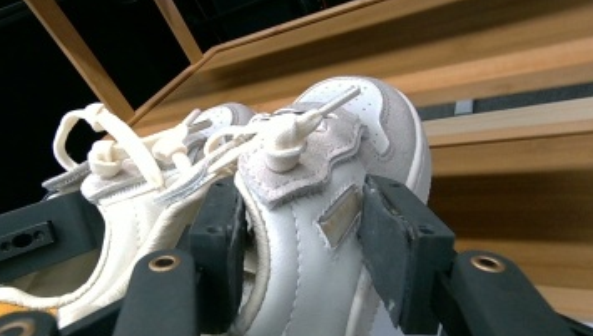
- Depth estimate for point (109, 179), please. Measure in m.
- 0.115 meters
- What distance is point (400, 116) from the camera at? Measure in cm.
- 14.6 centimeters
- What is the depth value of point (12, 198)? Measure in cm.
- 99.5 centimeters
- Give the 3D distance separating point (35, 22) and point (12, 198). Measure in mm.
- 529 millimeters
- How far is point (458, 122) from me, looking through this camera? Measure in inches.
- 18.4 inches
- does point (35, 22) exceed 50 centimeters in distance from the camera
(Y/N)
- Y
